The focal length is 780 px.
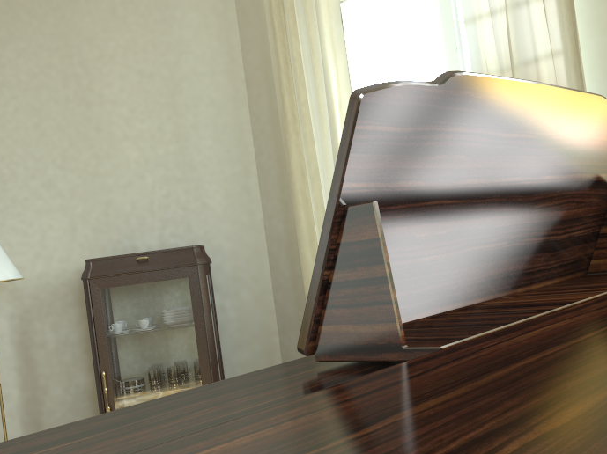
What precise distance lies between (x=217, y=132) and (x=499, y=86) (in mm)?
3932

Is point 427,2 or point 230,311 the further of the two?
point 230,311

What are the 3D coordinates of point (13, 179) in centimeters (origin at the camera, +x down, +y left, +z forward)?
(-29, 173, 465)

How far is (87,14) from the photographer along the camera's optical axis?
4.71 meters

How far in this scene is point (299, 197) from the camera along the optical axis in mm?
4231

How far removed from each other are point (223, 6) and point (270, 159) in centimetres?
99

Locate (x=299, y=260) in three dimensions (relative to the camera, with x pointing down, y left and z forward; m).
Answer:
(0.20, 0.03, 4.54)

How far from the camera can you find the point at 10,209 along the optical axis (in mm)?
4638

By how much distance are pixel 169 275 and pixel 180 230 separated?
61 cm

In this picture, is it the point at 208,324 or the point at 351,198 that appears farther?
the point at 208,324

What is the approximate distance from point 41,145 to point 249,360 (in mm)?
1788

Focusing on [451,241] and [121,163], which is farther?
[121,163]

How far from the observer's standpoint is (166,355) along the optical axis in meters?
4.11

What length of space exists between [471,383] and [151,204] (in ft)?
14.4

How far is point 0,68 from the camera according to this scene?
15.3ft

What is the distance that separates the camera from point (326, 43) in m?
4.01

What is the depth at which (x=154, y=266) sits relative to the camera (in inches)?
162

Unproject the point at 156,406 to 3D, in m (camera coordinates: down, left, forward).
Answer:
(0.15, 0.13, 0.67)

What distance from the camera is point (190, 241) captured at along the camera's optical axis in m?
4.69

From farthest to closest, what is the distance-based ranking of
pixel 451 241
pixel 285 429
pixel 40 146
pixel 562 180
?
pixel 40 146 > pixel 562 180 > pixel 451 241 > pixel 285 429

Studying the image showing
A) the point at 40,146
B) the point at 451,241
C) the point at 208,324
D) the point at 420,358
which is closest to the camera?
the point at 420,358

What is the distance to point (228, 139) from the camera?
15.5ft

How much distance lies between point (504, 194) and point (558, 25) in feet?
8.40
